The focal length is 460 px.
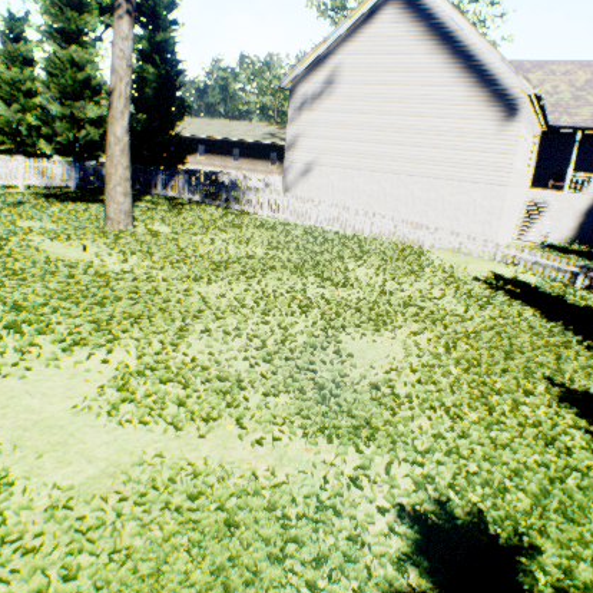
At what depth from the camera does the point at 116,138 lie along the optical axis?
13.7m

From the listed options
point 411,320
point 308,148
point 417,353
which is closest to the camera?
point 417,353

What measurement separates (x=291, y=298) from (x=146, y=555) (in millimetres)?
6272

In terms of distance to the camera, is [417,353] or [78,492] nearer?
[78,492]

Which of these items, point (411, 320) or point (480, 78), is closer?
point (411, 320)

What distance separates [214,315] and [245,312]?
1.80 ft

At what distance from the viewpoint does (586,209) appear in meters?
24.3

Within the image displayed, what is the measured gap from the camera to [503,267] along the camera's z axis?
50.0 ft

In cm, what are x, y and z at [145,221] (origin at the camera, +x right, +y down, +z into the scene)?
(-535, -269, 1661)

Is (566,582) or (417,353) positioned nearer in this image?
(566,582)

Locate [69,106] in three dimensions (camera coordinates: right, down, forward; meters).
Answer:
(-15.33, -12.90, 31.73)

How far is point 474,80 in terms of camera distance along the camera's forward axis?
17.1 meters

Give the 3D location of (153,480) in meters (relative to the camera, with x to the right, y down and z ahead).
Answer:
(-1.28, 1.66, 4.24)

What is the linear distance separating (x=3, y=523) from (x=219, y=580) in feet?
5.55

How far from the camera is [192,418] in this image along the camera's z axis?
5.09 m

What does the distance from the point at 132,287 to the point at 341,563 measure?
6.55 m

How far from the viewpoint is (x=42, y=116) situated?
103 ft

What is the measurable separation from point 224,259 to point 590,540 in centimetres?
940

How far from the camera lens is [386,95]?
62.2 ft

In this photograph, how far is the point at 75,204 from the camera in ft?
62.4

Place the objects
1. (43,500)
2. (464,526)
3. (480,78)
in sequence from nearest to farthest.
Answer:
(43,500) < (464,526) < (480,78)

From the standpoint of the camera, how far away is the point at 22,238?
1205 cm

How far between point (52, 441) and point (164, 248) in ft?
27.3
